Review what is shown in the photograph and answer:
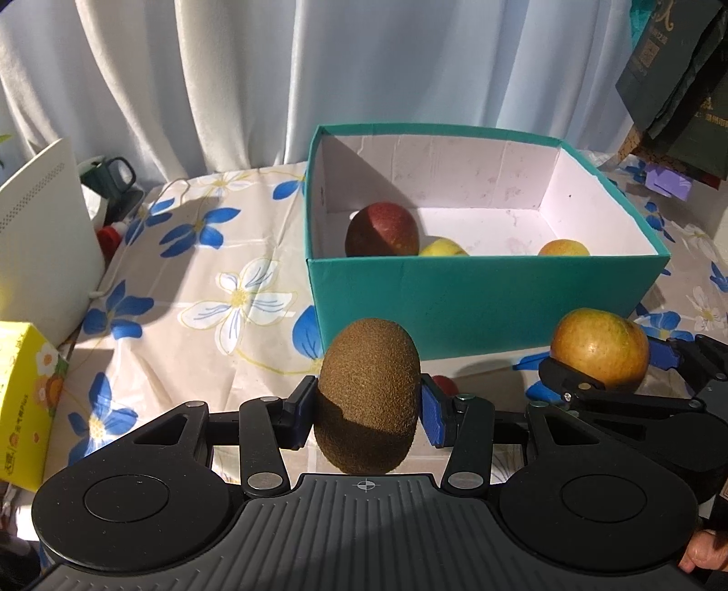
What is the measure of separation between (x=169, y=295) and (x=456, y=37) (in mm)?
498

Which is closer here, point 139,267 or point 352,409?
point 352,409

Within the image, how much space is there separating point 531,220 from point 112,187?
1.964 ft

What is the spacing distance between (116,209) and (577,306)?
58.5 cm

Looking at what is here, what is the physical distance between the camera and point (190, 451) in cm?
6.8

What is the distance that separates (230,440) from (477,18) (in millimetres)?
545

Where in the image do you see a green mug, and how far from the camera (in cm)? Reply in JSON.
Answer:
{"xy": [112, 177], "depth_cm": 39.0}

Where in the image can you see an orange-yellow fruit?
[563,248]

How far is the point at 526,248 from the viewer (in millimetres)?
349

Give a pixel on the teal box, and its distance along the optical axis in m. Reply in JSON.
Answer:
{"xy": [455, 300], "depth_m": 0.202}

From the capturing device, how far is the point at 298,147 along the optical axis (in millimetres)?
452

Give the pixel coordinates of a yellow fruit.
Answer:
[442,248]

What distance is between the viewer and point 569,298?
0.211 metres

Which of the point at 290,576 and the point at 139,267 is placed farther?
the point at 139,267

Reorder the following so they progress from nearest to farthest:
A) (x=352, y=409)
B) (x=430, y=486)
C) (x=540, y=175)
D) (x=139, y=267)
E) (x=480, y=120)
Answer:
(x=430, y=486)
(x=352, y=409)
(x=139, y=267)
(x=540, y=175)
(x=480, y=120)

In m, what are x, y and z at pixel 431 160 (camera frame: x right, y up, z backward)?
(0.073, 0.152, -0.344)

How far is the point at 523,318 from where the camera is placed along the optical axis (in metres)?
0.223

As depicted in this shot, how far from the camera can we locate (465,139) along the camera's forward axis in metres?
0.325

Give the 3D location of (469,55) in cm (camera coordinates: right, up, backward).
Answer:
(15.5, 36.0, -38.8)

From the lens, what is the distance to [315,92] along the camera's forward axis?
0.387m

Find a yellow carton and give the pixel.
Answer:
[27, 400]

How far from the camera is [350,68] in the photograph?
14.78 inches

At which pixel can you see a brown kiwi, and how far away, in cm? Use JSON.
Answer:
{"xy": [367, 391], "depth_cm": 12.0}
